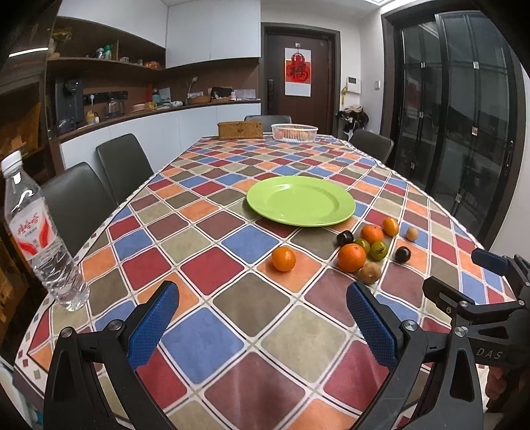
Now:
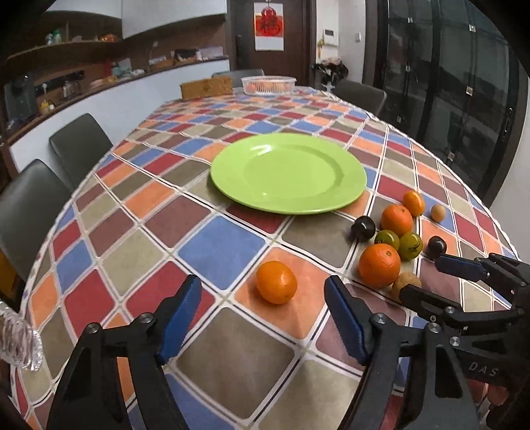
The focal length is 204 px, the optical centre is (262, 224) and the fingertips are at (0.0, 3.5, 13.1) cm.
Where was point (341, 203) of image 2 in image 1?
[332, 222]
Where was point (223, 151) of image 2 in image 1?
[255, 185]
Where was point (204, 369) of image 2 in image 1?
[230, 304]
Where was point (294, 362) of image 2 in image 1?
[289, 305]
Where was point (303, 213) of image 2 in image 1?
[306, 225]
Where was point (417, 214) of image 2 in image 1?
[393, 234]
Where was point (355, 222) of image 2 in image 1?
[339, 233]
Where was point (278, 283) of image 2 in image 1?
[283, 256]
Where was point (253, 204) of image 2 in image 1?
[274, 218]
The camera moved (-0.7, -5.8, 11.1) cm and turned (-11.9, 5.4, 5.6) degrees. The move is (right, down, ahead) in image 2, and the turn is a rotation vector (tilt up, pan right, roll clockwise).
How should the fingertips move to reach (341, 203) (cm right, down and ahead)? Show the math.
Same point in image 1: (332, 222)
Lens distortion: small
With the camera's turn undone = (332, 222) rotated by (11.9, -5.4, -5.6) degrees = (310, 174)
Shift in x = 310 − 341 = -31 px
Pixels from centre = 310 − 262 = 48 px
Depth = (focal length × move right − pixels from centre × move ahead) ÷ shift = (204 × (-0.7) − 48 × 11.1) ÷ (-31) = (-142.8 − 532.8) ÷ (-31) = -675.6 ÷ (-31) = 21.8 cm
Right of the camera ≈ 8.9 cm
Down from the camera ≈ -2.4 cm
From the fingertips = (right, down, depth) − fingertips = (8.9, -2.4, 21.8) − (0.0, 3.5, 13.1) = (8.9, -5.9, 8.7) cm
If I closed now, would that point be between the fingertips? no
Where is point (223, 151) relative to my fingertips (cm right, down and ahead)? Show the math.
Same point in image 1: (255, 185)
Lens distortion: too large to triangulate
Depth ≈ 30.6 cm
Right of the camera ≈ -6.2 cm
Down from the camera ≈ -11.7 cm
From the fingertips = (right, down, depth) − fingertips = (-6.2, -11.7, 30.6) − (0.0, 3.5, 13.1) = (-6.2, -15.2, 17.5) cm
If I closed now, would that point be between the fingertips? no
